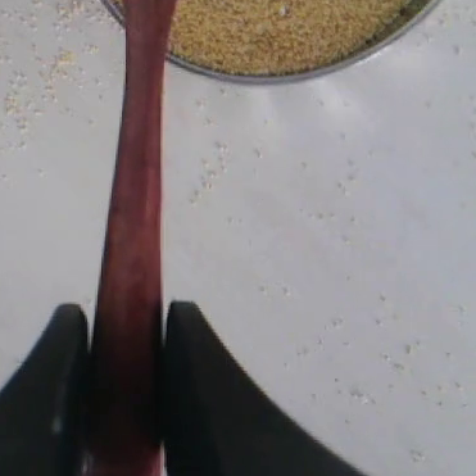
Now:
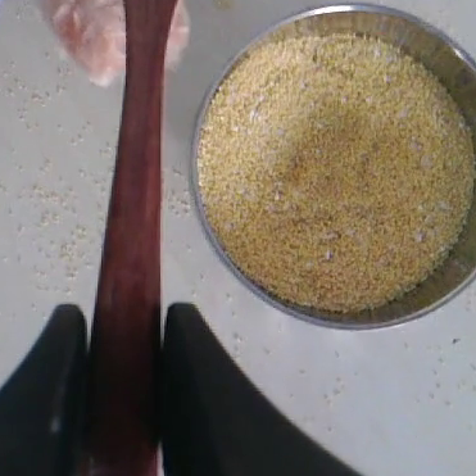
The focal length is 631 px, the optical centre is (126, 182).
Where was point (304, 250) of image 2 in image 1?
[253, 13]
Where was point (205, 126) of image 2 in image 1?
out of view
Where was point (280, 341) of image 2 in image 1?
[270, 140]
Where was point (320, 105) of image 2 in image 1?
out of view
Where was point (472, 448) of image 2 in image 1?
out of view
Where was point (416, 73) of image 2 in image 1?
out of view
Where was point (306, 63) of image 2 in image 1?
out of view
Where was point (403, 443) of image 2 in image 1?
[444, 220]
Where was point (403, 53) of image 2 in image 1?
out of view
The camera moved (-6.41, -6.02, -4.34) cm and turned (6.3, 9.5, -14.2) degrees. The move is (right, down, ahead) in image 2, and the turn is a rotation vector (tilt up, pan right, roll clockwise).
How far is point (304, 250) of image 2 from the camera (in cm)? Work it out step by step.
Same point in image 1: (253, 13)
Lens distortion: small
With the camera's turn undone = (253, 13) rotated by (-6.3, -9.5, 14.2) degrees = (174, 110)
Disparity in y = 110 - 250 = -140 px
Pixels from centre = 110 - 182 = -72 px
Depth = (focal length * move down - pixels from centre * move ahead) / disparity = (631 * (-6.02) - (-72) * (-4.34)) / (-140) = (-3798.62 - 312.48) / (-140) = -4111.1 / (-140) = 29.4 cm
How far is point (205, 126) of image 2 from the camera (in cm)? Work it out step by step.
Same point in image 1: out of view, so can't triangulate
Depth by eye: about 28.5 cm
